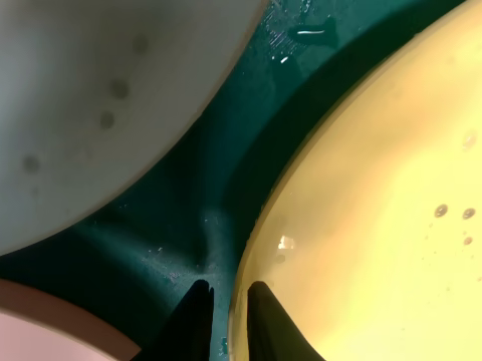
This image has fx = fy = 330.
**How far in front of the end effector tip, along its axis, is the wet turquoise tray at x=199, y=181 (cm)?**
1.2

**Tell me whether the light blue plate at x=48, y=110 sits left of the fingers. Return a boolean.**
True

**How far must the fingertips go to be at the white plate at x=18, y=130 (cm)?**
7.0

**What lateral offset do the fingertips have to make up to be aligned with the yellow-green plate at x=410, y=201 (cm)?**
right by 5.5

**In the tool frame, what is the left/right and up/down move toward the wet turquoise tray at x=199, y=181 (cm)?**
left by 0.8, up by 3.2

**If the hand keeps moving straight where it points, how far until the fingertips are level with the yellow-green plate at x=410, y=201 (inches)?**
0.6

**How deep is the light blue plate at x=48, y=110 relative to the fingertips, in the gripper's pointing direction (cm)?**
0.5

